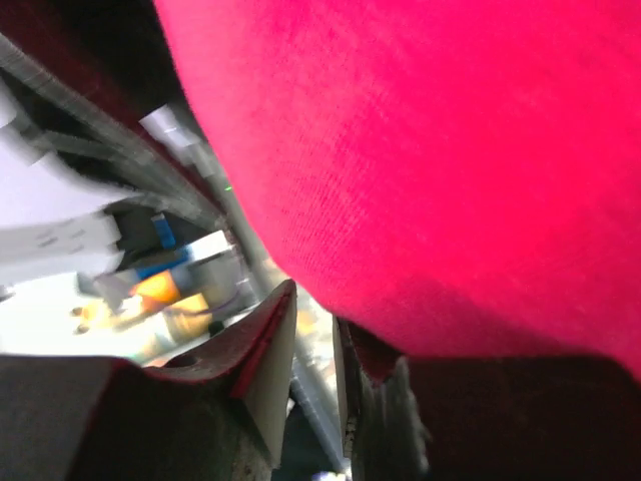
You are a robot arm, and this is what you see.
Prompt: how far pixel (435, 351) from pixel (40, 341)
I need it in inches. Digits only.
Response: 106.3

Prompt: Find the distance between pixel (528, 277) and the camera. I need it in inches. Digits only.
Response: 2.4

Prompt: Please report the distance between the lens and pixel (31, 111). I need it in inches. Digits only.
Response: 5.8

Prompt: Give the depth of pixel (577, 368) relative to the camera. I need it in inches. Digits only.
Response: 1.3

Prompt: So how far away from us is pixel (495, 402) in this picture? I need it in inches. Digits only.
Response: 1.2

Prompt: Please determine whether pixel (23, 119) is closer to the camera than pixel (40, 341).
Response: Yes.

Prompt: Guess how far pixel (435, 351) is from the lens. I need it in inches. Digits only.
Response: 3.3

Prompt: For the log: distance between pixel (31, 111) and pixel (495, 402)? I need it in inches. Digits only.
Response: 7.1

